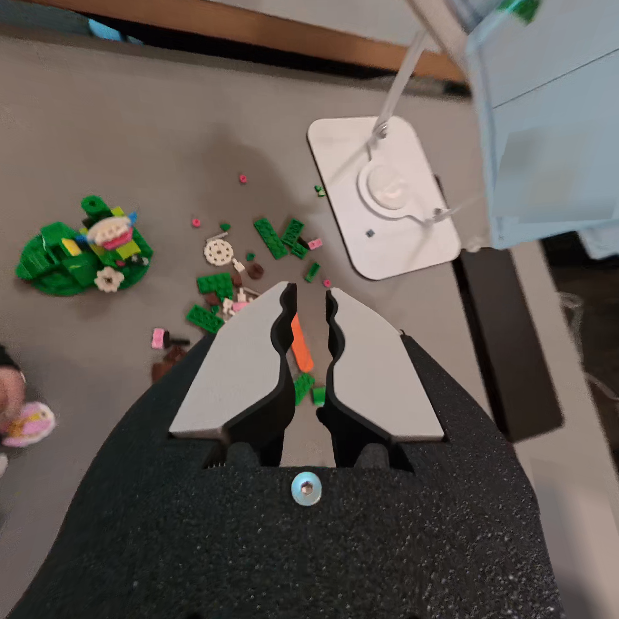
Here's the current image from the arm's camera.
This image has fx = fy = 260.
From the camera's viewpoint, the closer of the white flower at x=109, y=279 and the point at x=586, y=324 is the white flower at x=109, y=279.
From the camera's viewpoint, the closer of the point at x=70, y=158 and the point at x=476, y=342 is the point at x=70, y=158.
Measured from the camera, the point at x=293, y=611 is 3.7 cm away.
